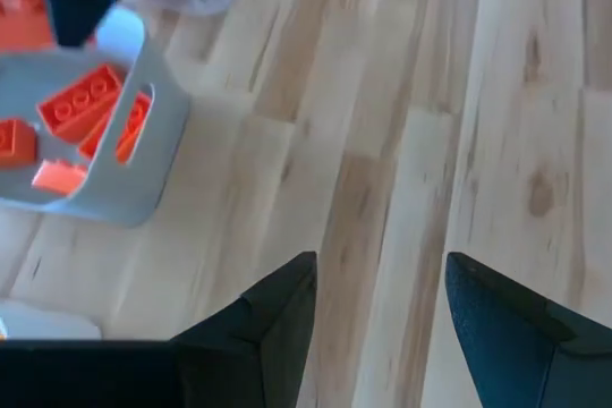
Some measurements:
do i go right to grab the block at 60,177?
1: No
2: Yes
=> 1
do i go right to grab the orange-block bin at 13,135?
1: No
2: Yes
=> 1
do i go right to grab the white bin at 118,194?
1: No
2: Yes
=> 1
How far up or down in the gripper frame must the TCP shift to be aligned with the orange-block bin at 13,135? Round it.
=> Up 0.01 meters
How far must the jaws travel forward to reach the level of the white bin at 118,194?
1: 0.13 meters
2: 0.46 meters
3: 0.24 meters
=> 1
if the hand moves 0.1 meters straight ahead, does it still fall short of the orange-block bin at 13,135
1: No
2: Yes
=> 2
